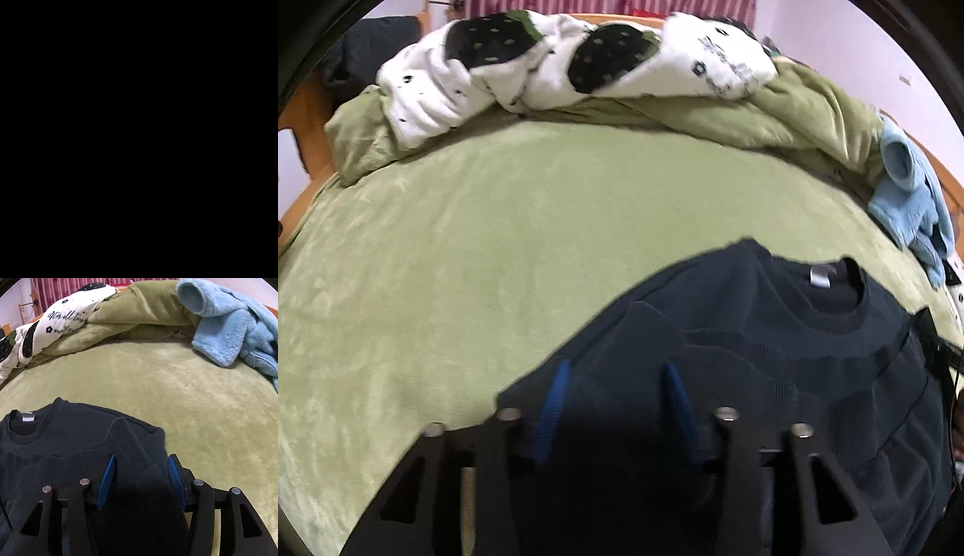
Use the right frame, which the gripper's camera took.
Using depth, how far is the dark navy sweater at <771, 363> from the point at <568, 196>?
Answer:
0.217 m
Using depth, how far is the point at <667, 179> from the bunched green blanket at <792, 120>?
Answer:
0.331 m
Using depth, how far is the point at <703, 81> from the point at <448, 201>?
Answer:
0.390 m
Using depth, how far is the point at <627, 148> from the point at <636, 246>?
Answer:
0.198 m
Tell me which of the dark navy sweater at <771, 363> and the bunched green blanket at <792, 120> sits nearer to the lens.
Answer:
the dark navy sweater
For the point at <703, 81> and the point at <653, 284>, which is farther from the camera?
Answer:
the point at <703, 81>
Pick the farther one: the point at <568, 196> or the point at <627, 148>.
Answer:
the point at <627, 148>
Am I right that the point at <667, 179> is closer to the camera than the point at <448, 201>, or not?
Answer:
no
